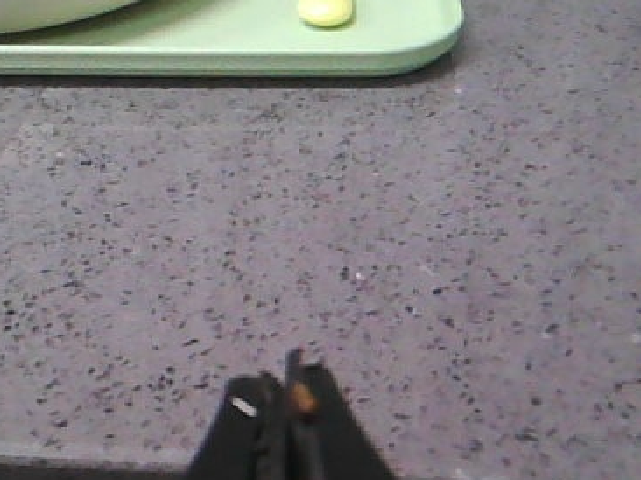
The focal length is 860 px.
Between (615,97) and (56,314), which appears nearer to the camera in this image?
(56,314)

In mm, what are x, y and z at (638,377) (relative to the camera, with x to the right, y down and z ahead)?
(68, 29, 193)

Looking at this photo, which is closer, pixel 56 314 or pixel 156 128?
pixel 56 314

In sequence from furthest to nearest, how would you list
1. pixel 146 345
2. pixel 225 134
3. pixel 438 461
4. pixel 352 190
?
1. pixel 225 134
2. pixel 352 190
3. pixel 146 345
4. pixel 438 461

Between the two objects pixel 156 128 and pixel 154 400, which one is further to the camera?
pixel 156 128

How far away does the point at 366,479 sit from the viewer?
8.6cm

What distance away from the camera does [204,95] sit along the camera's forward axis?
0.983ft

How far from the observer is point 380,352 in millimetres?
198

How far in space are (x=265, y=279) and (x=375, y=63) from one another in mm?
110

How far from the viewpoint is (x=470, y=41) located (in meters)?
0.33

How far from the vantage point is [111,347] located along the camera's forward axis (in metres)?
0.20

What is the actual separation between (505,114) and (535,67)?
0.04m

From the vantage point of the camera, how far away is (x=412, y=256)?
22.6 centimetres

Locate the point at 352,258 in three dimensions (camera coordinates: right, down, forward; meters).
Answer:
(0.008, 0.005, 0.226)

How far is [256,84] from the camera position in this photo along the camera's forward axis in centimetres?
30.5

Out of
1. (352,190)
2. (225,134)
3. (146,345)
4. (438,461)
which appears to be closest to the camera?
(438,461)

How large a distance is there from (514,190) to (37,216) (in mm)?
136

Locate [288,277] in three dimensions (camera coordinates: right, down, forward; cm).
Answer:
(-0.8, 1.0, 22.0)

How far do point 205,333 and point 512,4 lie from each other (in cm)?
22.6

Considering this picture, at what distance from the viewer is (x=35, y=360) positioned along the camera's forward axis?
19.6 centimetres

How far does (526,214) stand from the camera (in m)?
0.24

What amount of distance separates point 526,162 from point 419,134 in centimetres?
3.5

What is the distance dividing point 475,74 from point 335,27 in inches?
2.47
